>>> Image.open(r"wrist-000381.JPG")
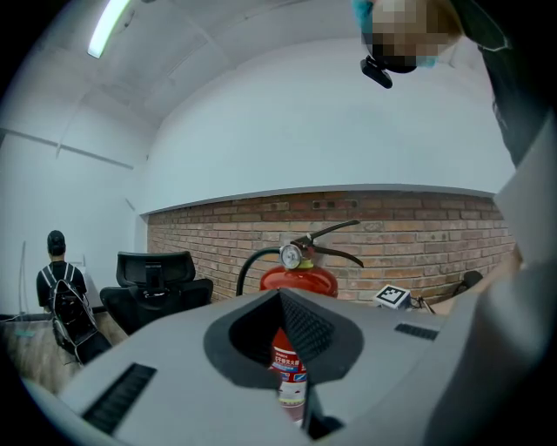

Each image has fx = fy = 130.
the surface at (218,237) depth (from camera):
92 cm
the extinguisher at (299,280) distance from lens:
17 cm
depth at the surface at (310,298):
9 cm
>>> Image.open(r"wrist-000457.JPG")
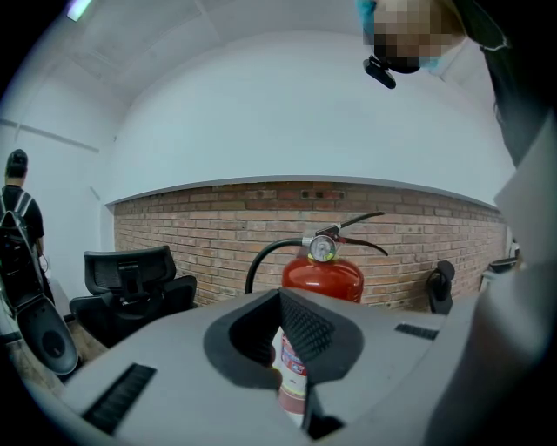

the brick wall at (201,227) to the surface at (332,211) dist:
79 cm
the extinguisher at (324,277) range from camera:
16 cm
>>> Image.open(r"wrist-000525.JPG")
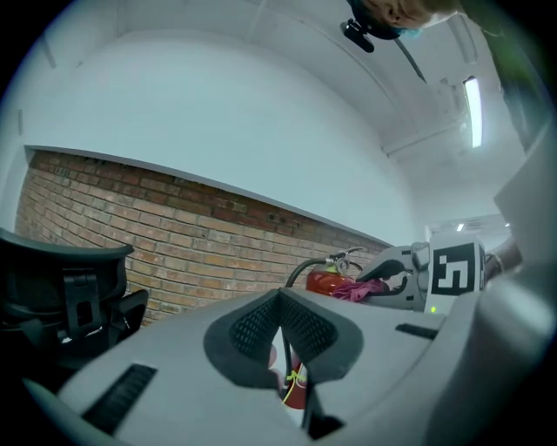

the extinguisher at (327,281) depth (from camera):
26 cm
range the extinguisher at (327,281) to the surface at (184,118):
88 cm
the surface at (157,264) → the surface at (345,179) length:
130 cm
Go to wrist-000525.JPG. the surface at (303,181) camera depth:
72 cm
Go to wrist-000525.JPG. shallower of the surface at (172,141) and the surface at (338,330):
The surface at (338,330)
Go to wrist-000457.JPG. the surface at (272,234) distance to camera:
71 cm
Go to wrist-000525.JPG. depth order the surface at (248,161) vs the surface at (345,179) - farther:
The surface at (345,179)
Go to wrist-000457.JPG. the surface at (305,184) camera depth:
68 cm
